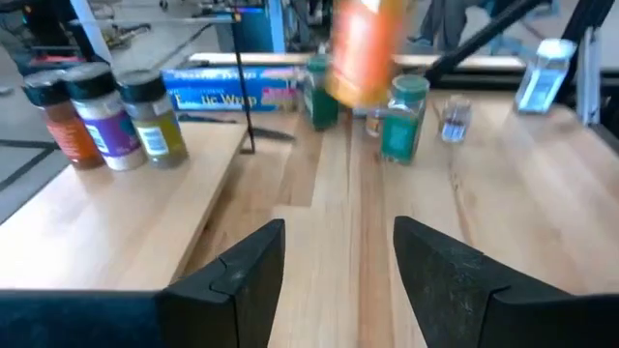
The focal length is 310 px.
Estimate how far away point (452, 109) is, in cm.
44.8
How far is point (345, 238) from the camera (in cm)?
33.6
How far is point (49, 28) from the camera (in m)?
2.80
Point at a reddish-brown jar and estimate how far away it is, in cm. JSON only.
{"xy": [44, 90], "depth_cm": 30.3}
